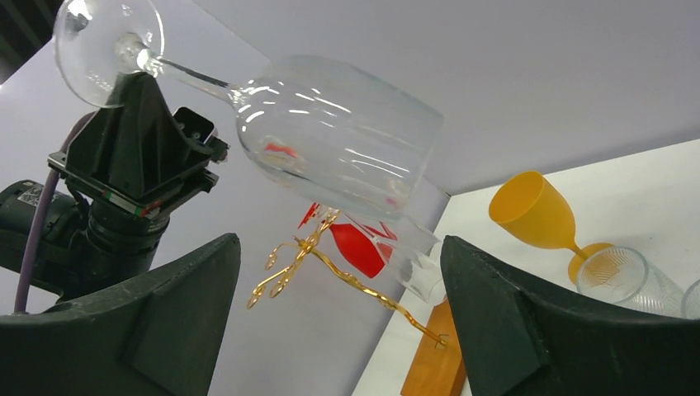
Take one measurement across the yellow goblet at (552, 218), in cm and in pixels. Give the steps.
True size ≈ 6.7 cm
Edge pixels: (528, 244), (567, 204)
Size in the image = √((567 − 528)² + (244 − 204)²) = 56 px
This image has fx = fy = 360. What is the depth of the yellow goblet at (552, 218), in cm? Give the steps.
Distance = focal length × true size / size in the image = 360 × 6.7 / 56 = 43.1 cm
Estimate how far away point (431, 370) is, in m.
0.607
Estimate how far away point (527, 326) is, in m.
0.080
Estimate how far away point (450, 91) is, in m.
0.657
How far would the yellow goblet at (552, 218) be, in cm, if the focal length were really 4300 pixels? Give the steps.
Distance = focal length × true size / size in the image = 4300 × 6.7 / 56 = 514.5 cm
